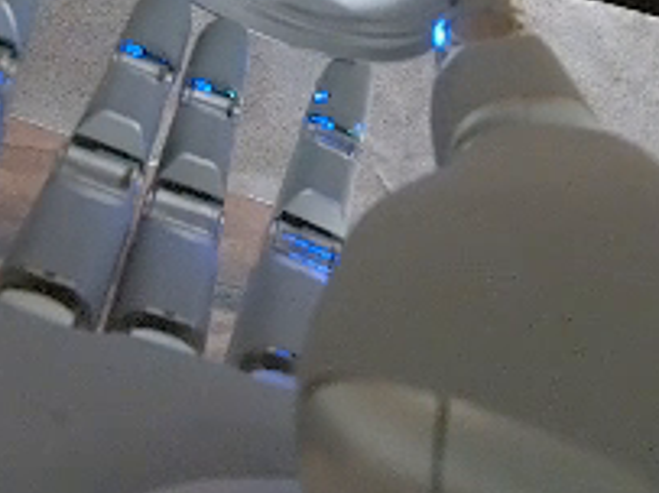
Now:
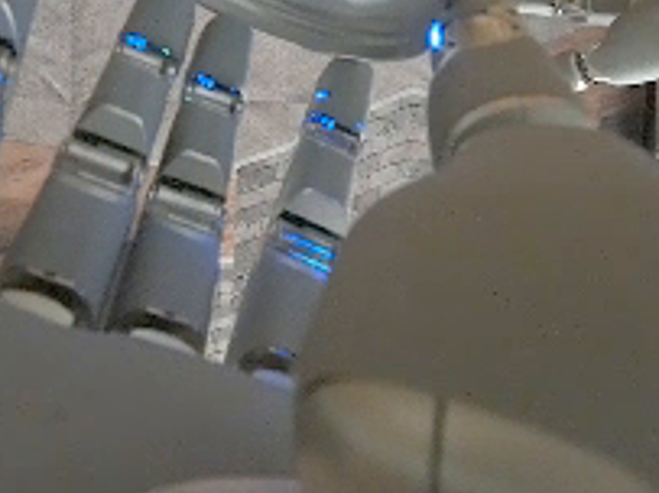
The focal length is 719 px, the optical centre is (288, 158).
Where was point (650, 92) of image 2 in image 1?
out of view
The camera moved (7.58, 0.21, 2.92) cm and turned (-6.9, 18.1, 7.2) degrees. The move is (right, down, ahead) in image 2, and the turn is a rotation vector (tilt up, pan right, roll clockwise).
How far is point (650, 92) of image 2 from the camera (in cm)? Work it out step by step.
Match in image 1: out of view, so can't triangulate
Depth by eye ≈ 109.3 cm
